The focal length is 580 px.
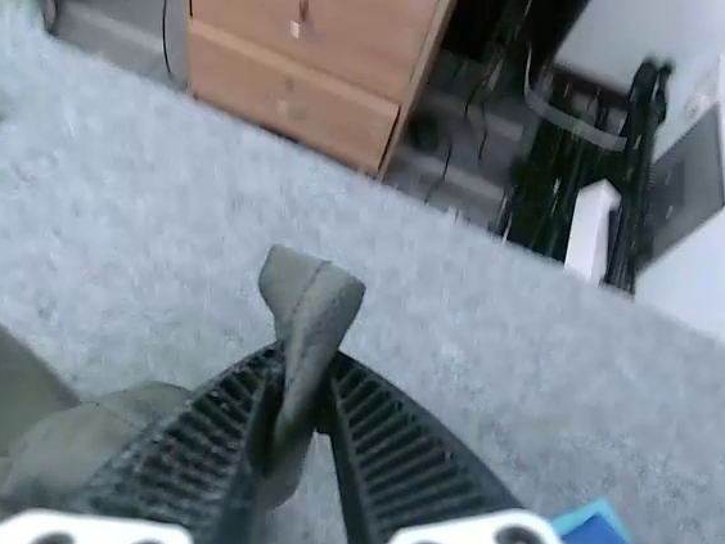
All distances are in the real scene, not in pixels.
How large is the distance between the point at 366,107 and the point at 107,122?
77.5 cm

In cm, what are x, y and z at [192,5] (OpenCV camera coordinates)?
(-32.1, -50.2, 108.5)

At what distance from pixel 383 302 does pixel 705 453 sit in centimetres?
23.5

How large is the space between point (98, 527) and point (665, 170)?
1.135 meters

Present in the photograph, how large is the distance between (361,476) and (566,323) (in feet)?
1.205

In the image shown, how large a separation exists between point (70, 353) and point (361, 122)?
0.930 metres

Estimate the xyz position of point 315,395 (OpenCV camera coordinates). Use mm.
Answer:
(-10, 25, 120)

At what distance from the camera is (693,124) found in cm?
101.6

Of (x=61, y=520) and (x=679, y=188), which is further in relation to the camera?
(x=679, y=188)

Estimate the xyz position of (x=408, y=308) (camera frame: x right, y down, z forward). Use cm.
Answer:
(3.2, 2.5, 41.3)

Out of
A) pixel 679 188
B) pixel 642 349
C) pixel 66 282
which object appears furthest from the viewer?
pixel 679 188

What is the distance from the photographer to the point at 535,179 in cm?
118.7

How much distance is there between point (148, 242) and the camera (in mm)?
402

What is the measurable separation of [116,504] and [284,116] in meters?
1.232

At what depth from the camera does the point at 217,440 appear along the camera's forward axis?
0.314 ft

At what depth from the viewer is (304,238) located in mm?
424

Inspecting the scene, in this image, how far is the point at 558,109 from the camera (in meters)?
1.369

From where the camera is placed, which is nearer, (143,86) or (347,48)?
(143,86)

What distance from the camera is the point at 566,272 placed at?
449mm

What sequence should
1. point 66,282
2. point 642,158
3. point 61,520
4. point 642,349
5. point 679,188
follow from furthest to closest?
point 642,158 > point 679,188 > point 642,349 > point 66,282 > point 61,520

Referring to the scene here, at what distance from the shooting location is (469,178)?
1.342 metres

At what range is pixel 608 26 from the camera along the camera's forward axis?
1260mm

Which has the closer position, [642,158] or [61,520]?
[61,520]
